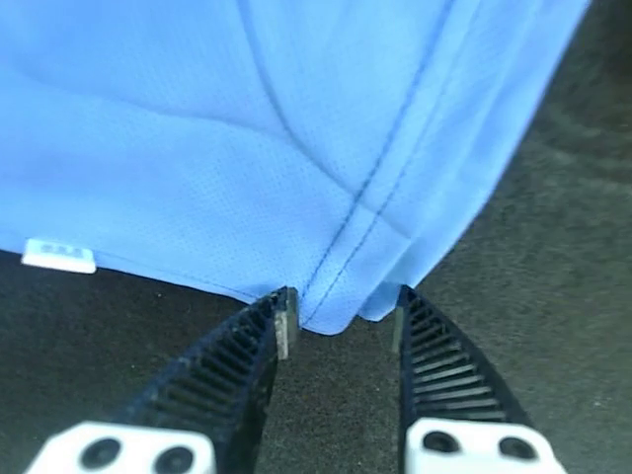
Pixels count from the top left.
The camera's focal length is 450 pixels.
From the image, estimate how long the small white label really is.
2.0 centimeters
What's the depth to the small white label?
[A] 59.5 centimeters
[B] 28.1 centimeters
[C] 13.3 centimeters
[D] 125.7 centimeters
C
If I'm looking through this camera, how far away is the blue shirt?
[A] 12.5 centimeters
[B] 8.8 centimeters
A
